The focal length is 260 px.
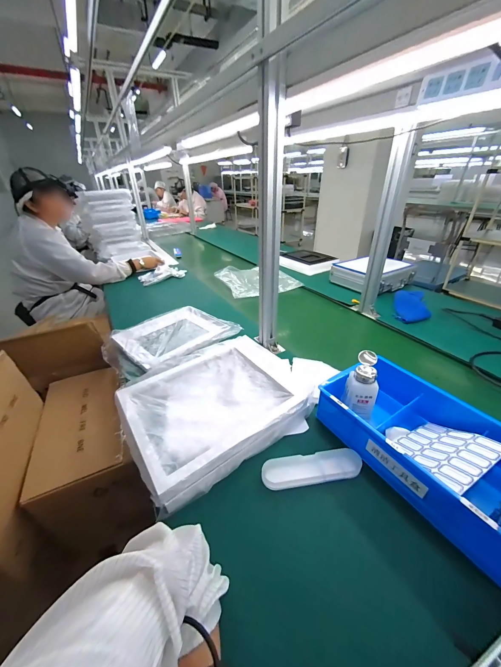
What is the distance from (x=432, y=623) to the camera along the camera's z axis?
0.307m

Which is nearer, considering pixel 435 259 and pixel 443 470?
pixel 443 470

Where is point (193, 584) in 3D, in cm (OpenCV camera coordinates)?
(-6.0, 26.2, 26.7)

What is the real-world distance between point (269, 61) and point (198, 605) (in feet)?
2.554

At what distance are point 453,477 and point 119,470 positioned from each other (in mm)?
705

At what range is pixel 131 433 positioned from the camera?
476 millimetres

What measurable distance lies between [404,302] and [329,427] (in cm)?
68.6

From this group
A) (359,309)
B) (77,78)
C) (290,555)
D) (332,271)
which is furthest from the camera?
(77,78)

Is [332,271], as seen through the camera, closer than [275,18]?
No

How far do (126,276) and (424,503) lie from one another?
1.453 m

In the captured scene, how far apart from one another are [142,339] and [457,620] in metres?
0.856

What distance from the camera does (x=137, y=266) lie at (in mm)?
1404

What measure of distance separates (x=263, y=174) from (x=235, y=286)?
2.068 feet

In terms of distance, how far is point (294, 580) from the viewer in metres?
0.362

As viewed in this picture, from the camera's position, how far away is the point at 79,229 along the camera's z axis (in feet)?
7.707

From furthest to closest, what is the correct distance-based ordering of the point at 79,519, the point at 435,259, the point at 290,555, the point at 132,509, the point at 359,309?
the point at 435,259, the point at 359,309, the point at 132,509, the point at 79,519, the point at 290,555

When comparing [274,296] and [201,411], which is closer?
[201,411]

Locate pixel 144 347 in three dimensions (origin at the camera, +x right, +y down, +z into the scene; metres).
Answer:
(-0.329, 0.044, 0.793)

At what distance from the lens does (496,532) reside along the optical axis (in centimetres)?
30.6

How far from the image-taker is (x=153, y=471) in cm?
41.7

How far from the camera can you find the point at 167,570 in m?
0.245

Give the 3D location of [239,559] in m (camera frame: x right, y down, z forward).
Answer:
(-0.017, 0.342, 0.387)

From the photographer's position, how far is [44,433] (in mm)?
676
